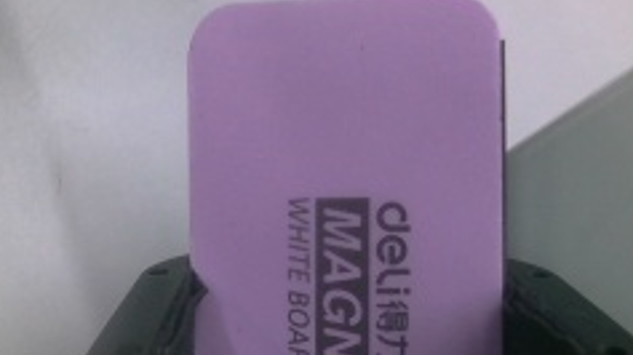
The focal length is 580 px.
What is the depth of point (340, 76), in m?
0.08
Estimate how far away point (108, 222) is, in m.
0.15
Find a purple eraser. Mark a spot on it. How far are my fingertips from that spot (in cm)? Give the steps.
Where the fingertips would meet: pixel (335, 308), depth ≈ 11.2 cm
Purple eraser: pixel (348, 84), depth ≈ 8.3 cm
Ahead = object depth - fingertip depth = 8.3 - 11.2 = -2.9 cm
Right of the fingertips ≈ -0.1 cm
Down from the fingertips ≈ -3.4 cm
Total distance = √(ahead² + right² + down²) = √((-2.9)² + (-0.1)² + (-3.4)²) = 4.5 cm
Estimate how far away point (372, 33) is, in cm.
8.2
